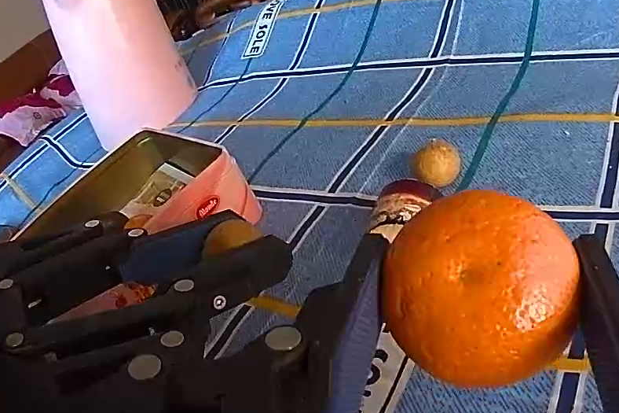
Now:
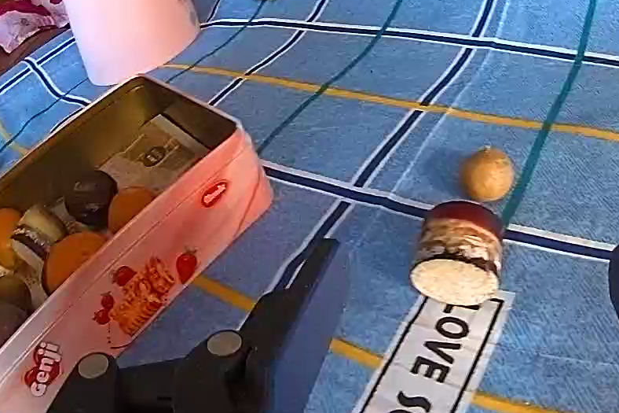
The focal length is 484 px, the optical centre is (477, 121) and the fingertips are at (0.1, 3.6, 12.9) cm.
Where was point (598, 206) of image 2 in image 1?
[539, 177]
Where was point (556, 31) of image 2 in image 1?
[504, 39]
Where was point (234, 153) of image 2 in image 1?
[221, 172]
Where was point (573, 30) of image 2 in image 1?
[519, 35]
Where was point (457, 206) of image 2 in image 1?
[400, 184]
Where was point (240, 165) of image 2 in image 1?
[228, 183]
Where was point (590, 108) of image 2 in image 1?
[534, 98]
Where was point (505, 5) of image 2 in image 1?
[457, 25]
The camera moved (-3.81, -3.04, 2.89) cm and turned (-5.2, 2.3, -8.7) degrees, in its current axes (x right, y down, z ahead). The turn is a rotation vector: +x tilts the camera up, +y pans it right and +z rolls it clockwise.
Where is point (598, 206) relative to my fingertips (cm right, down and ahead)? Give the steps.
In image 1: (539, 177)
Lens distortion: small
With the camera's turn undone = (539, 177) rotated by (5.2, -2.3, 8.7) degrees = (513, 140)
Shift in x = 513 - 598 = -85 px
Pixels from centre = 513 - 477 = 36 px
Depth = (focal length * move right - pixels from centre * move ahead) / shift = (484 * (-3.81) - 36 * 2.89) / (-85) = (-1844.04 - 104.04) / (-85) = -1948.08 / (-85) = 22.9 cm
Right of the camera: about 5.9 cm
Down from the camera: about 4.1 cm
Offset = (right, down, depth) - fingertips = (5.9, 4.1, 22.9) - (0.1, 3.6, 12.9) = (5.8, 0.5, 10.0) cm
Between the fingers? no
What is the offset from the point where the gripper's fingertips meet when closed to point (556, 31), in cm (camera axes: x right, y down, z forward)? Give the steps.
In image 1: (504, 39)
Lens distortion: small
With the camera's turn undone = (504, 39) rotated by (5.2, -2.3, 8.7) degrees = (501, -3)
Shift in x = 501 - 556 = -55 px
Pixels from centre = 501 - 477 = 24 px
Depth = (focal length * move right - pixels from centre * move ahead) / shift = (484 * (-3.81) - 24 * 2.89) / (-55) = (-1844.04 - 69.36) / (-55) = -1913.4 / (-55) = 34.8 cm
Right of the camera = (x - centre x) * depth / focal length = (556 - 477) * 34.8 / 484 = 5.7 cm
Down from the camera = (y - centre y) * depth / focal length = (31 - 121) * 34.8 / 484 = -6.5 cm
Offset = (right, down, depth) - fingertips = (5.7, -6.5, 34.8) - (0.1, 3.6, 12.9) = (5.6, -10.1, 21.9) cm
Between the fingers? no
